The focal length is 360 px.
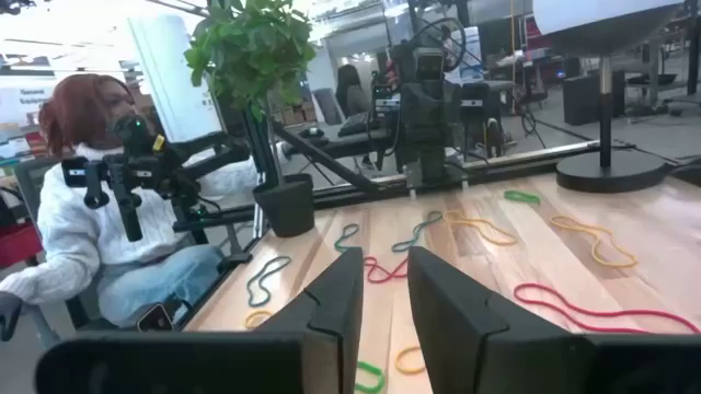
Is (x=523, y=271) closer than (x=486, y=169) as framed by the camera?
Yes

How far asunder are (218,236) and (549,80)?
4.638m

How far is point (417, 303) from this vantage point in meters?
0.094

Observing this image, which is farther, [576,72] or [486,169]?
[576,72]

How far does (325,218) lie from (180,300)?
12.32 inches

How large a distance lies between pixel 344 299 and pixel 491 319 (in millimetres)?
28

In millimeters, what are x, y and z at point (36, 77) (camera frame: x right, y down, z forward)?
(-3426, -1328, 3850)

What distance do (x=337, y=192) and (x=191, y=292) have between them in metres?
0.377

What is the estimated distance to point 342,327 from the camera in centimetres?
6.1

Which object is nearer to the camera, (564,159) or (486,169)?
(564,159)

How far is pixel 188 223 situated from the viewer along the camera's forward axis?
0.852m

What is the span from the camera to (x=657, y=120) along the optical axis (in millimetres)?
3677

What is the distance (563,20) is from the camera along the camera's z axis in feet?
1.741

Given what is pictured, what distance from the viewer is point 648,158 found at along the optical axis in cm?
59.5

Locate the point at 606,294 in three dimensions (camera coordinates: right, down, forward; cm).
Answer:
(25.4, 9.6, 35.3)

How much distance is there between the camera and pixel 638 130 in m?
3.509

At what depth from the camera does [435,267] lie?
3.53 inches

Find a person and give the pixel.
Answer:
(81, 236)
